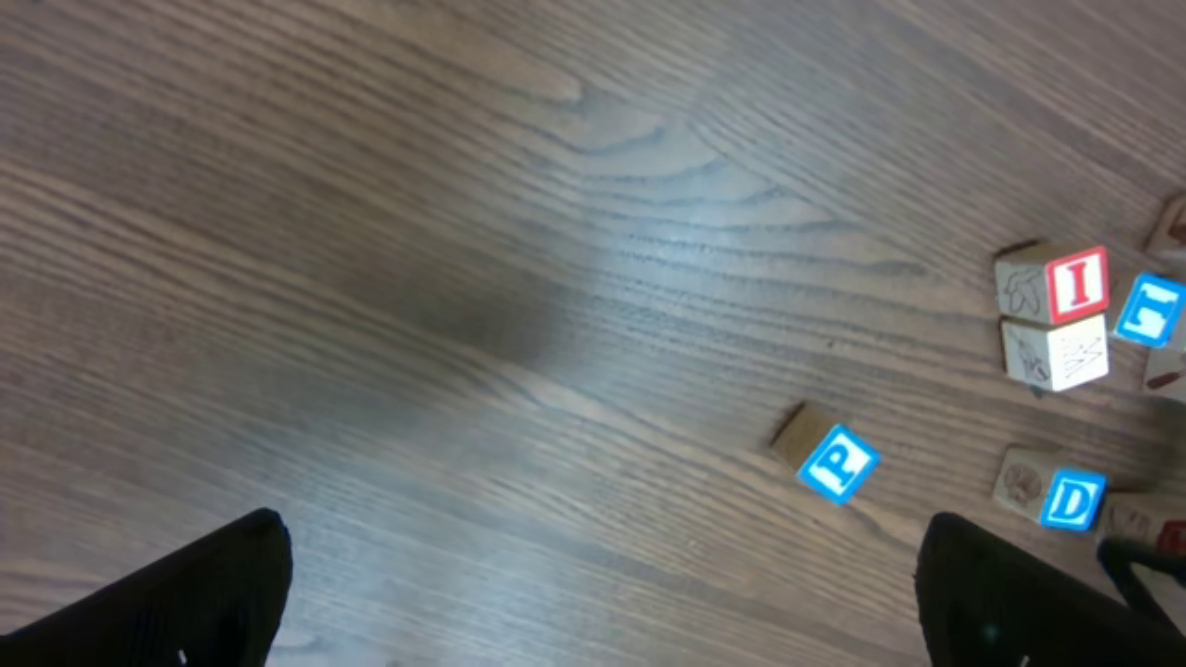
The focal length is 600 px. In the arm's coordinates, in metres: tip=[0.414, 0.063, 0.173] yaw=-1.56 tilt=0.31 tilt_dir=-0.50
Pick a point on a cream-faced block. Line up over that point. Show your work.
Cream-faced block: at (1057, 358)
Where the gripper would land: (532, 334)
Offset right in the image ≈ 0.243 m
Offset up in the image ≈ -0.010 m
Image right, in the arm's axes = (cos(yaw), sin(yaw)) = (cos(-1.56), sin(-1.56)) = (0.011, -1.000)
Image up, in the arm's axes = (-sin(yaw), cos(yaw)) = (1.000, 0.011)
Move = offset right * image right + offset up * image up = 0.243 * (0.011, -1.000) + (-0.010) * (1.000, 0.011) = (-0.007, -0.243) m
Goal = tip + move = (0.414, 0.063) + (-0.007, -0.243) = (0.407, -0.180) m
Distance to move = sqrt((-0.007)^2 + (-0.243)^2) = 0.243 m
Already lined up (within 0.02 m)? 0.243 >= 0.02, so no
